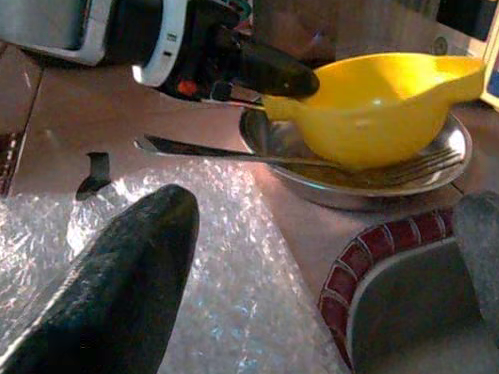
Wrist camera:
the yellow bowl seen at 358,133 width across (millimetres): 114
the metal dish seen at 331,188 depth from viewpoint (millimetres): 240
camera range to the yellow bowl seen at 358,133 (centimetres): 23.8
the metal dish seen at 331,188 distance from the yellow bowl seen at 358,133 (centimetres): 3.6
